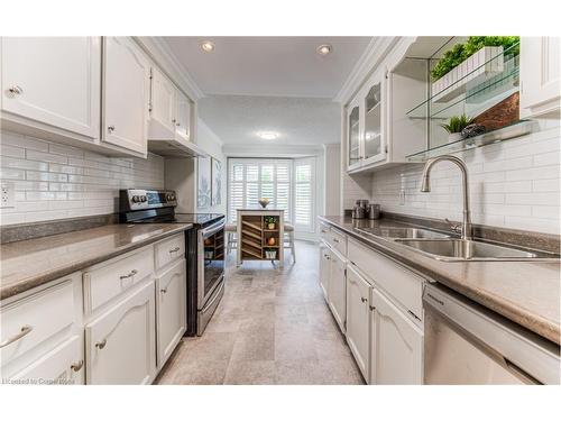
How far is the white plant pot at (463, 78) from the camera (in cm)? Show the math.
Opposite edges: (430, 95), (503, 53)
True span ≈ 42.6 cm
Span in the image = √((503 - 430)² + (95 - 53)²) = 84 px
Focal length ≈ 260 px
Distance from the camera = focal length × true span / span in the image = 260 × 42.6 / 84 = 131.9 cm
